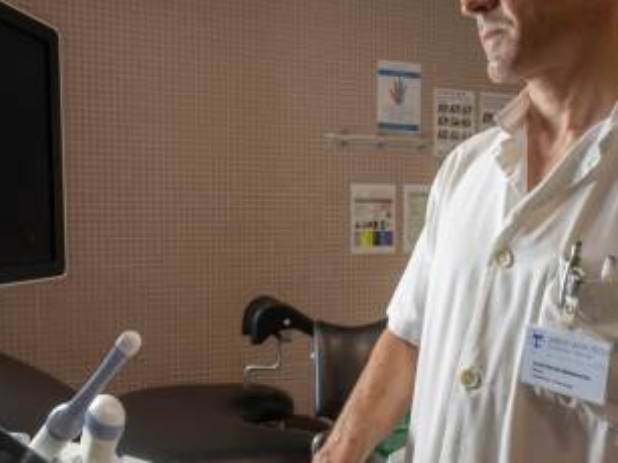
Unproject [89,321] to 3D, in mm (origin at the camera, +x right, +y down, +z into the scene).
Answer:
(-773, 306, 2190)

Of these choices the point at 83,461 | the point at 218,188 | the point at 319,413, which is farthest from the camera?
the point at 218,188

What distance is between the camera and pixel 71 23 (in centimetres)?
207

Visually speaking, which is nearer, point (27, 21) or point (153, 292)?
point (27, 21)

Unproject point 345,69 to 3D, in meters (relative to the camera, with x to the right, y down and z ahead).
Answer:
(0.15, -0.67, 2.46)

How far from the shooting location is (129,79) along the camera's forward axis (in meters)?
2.17

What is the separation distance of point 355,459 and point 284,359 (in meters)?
1.49

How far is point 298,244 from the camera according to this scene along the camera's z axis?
2.45 m

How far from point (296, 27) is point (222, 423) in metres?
1.50

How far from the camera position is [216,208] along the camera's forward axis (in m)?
2.32

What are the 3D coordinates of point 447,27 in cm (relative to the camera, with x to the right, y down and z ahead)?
(61, -90, 259)

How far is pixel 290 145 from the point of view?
7.88ft

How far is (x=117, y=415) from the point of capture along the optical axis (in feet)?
2.53

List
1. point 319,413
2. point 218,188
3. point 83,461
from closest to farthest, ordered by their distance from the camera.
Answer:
point 83,461, point 319,413, point 218,188

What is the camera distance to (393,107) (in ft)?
8.32

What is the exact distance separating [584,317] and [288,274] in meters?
1.68

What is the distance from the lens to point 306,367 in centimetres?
253

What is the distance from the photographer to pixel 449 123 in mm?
2633

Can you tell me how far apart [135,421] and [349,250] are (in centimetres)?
111

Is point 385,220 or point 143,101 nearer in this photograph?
point 143,101

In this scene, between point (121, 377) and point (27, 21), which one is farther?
point (121, 377)

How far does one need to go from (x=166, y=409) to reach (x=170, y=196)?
78 cm

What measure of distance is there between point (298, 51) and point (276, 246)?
0.78 metres
